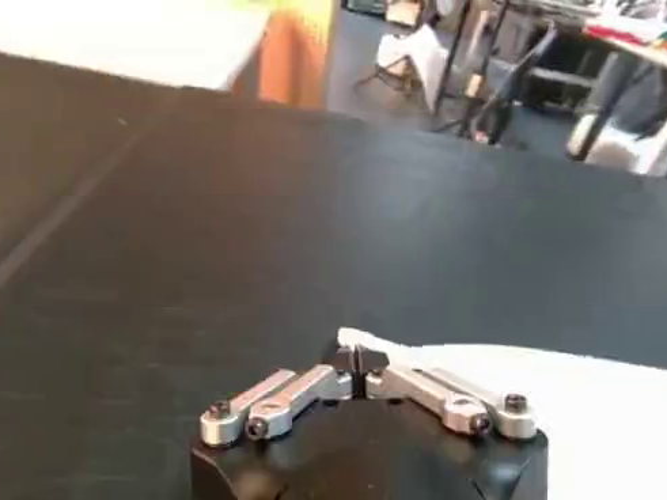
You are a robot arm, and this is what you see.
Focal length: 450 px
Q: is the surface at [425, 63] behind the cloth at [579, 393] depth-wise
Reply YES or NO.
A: YES
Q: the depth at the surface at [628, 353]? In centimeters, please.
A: 27.3 centimeters
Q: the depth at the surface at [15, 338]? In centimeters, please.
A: 20.6 centimeters
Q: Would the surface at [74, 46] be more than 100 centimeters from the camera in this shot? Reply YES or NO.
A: NO
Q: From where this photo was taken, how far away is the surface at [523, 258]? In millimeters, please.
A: 339 millimeters
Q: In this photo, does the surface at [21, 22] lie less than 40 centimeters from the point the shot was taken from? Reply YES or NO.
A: NO
